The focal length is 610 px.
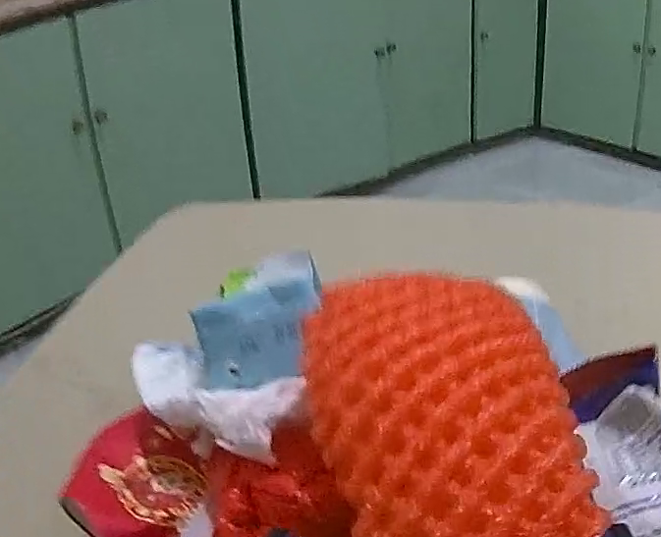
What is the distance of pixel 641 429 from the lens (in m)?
0.188

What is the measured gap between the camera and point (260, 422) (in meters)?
0.190

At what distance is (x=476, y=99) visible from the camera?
7.090 feet

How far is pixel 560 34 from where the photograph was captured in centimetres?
219.1

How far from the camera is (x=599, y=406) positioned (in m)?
0.207

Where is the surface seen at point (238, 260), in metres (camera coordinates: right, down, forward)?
(-0.072, -0.007, 0.466)

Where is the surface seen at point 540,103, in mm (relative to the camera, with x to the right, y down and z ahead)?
(856, -730, 2391)

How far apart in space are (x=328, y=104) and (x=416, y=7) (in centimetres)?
46.1

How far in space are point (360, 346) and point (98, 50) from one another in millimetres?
1391

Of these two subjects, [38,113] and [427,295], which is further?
[38,113]

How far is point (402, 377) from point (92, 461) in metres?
0.146

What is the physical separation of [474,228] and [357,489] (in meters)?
0.365

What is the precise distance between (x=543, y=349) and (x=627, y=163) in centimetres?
228.4

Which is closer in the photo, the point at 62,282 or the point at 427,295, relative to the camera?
the point at 427,295

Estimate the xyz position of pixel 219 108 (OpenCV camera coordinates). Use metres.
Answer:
(-0.305, -0.431, 1.559)

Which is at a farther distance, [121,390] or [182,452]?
[121,390]

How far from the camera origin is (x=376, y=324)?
16.5 cm

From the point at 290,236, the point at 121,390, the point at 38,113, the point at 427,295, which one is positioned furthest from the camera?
the point at 38,113

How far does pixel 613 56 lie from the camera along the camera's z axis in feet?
6.674

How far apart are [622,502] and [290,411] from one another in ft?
0.377

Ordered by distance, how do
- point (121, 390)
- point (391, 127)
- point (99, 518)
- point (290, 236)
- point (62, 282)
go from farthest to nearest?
point (391, 127) > point (62, 282) > point (290, 236) > point (121, 390) > point (99, 518)

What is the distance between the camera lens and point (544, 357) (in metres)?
0.154

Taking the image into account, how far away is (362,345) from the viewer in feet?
0.526
